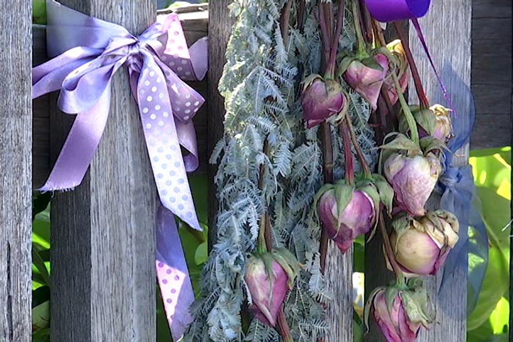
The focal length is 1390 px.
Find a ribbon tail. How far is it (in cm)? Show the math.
Location: (80, 146)
Endpoints: (52, 190), (109, 83)
Size in pixels = √((109 − 52)² + (190 − 83)²) = 121 px
Actual size ≈ 8.2 cm
Distance from the camera = focal length × actual size ÷ size in pixels = 1390 × 8.2 ÷ 121 = 94.2 cm
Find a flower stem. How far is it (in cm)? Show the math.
Location: (327, 181)
Endpoints: (322, 273), (327, 124)
Size in pixels = √((327 − 322)² + (273 − 124)²) = 149 px
Actual size ≈ 10.4 cm
Distance from the camera = focal length × actual size ÷ size in pixels = 1390 × 10.4 ÷ 149 = 97.0 cm
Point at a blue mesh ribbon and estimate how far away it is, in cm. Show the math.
Location: (463, 206)
Endpoints: (449, 67), (468, 311)
Size in pixels = √((468 − 449)² + (311 − 67)²) = 245 px
Actual size ≈ 19.3 cm
Distance from the camera = focal length × actual size ÷ size in pixels = 1390 × 19.3 ÷ 245 = 109.5 cm
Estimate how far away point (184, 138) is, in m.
1.002
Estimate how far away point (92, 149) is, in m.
0.941
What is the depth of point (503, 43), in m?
1.265
